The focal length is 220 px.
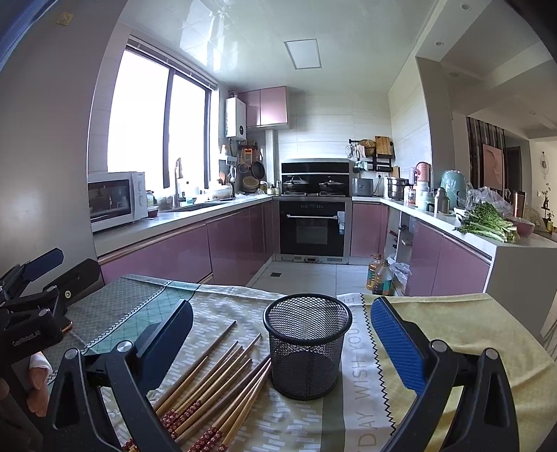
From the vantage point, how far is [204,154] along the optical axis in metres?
2.385

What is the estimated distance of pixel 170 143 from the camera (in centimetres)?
178.7

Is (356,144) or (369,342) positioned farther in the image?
(356,144)

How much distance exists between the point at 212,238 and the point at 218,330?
1035 mm

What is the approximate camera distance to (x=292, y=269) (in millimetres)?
2399

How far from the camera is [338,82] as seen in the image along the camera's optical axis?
90.65 inches

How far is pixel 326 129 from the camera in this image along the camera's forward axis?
2.737 metres

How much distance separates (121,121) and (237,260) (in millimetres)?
1435

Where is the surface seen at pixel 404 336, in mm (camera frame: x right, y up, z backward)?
(52, -44, -71)

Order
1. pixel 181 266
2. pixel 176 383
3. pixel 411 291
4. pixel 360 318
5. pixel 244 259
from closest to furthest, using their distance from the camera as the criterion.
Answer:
pixel 176 383 < pixel 360 318 < pixel 181 266 < pixel 411 291 < pixel 244 259

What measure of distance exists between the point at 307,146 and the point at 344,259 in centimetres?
156.8

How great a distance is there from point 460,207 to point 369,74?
1821mm

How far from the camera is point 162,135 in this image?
164.7 centimetres

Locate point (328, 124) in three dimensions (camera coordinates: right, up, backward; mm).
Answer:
(678, 1393, -2715)

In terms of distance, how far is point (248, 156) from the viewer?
2.867 metres

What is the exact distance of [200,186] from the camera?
2.359 meters

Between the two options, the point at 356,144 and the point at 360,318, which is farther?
the point at 356,144
